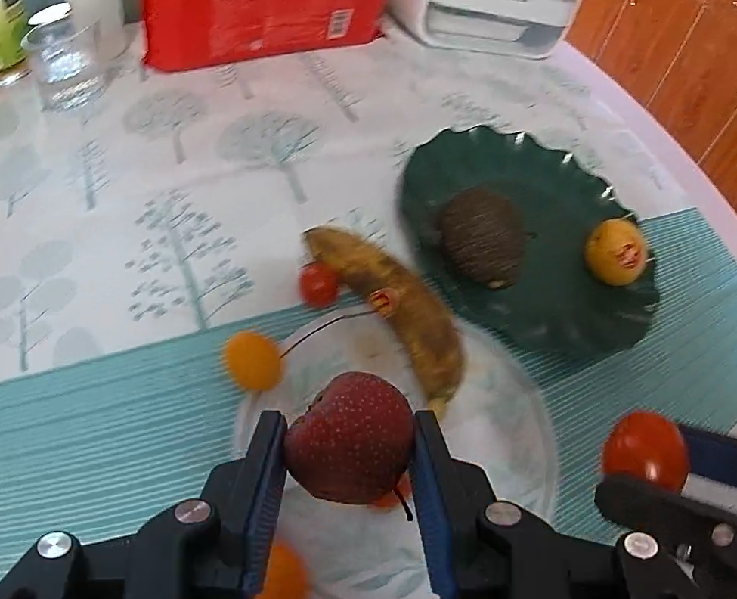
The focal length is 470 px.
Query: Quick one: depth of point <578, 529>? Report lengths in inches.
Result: It's roughly 10.0 inches from the lens.
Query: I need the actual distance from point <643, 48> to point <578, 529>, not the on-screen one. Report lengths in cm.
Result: I'd say 212.0 centimetres.
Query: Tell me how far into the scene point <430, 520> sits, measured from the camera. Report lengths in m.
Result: It's about 0.086 metres away.
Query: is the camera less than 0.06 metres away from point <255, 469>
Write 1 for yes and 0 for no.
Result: 0
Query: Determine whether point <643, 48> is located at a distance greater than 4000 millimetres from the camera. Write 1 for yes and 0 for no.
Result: 0
